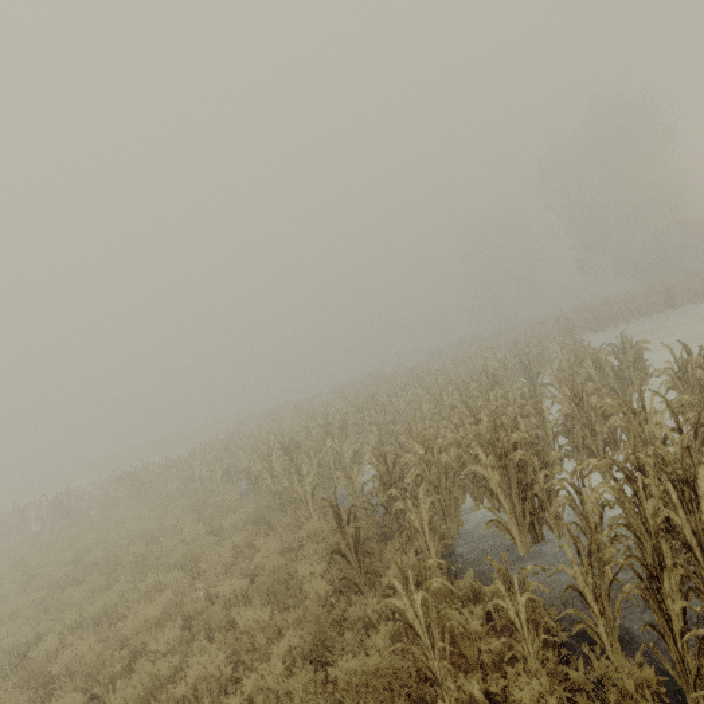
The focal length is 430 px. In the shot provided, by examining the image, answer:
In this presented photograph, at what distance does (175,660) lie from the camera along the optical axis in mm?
6016

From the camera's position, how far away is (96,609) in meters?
8.66

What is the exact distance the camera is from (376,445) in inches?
379

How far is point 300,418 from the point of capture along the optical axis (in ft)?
71.3

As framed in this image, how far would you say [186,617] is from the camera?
25.1 ft

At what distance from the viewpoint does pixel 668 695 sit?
11.8ft

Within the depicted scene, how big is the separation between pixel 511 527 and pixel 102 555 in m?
12.4

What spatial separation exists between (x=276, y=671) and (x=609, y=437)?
7.52m

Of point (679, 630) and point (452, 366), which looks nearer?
point (679, 630)

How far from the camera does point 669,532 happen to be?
4.57 metres

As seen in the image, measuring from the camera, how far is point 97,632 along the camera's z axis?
7.92 metres

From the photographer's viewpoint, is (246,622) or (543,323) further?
(543,323)

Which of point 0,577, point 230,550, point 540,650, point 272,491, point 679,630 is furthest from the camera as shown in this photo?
point 0,577

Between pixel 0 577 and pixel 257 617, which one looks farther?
pixel 0 577

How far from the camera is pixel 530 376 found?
1558 centimetres

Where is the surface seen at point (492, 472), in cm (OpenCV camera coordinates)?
(214, 182, 642)

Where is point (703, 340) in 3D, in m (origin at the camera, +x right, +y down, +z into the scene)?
(13.90, -0.44, 16.25)

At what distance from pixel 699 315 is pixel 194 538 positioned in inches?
1019

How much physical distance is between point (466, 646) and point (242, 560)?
6.25 meters

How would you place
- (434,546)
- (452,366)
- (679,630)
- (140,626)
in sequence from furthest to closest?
(452,366) > (140,626) > (434,546) > (679,630)
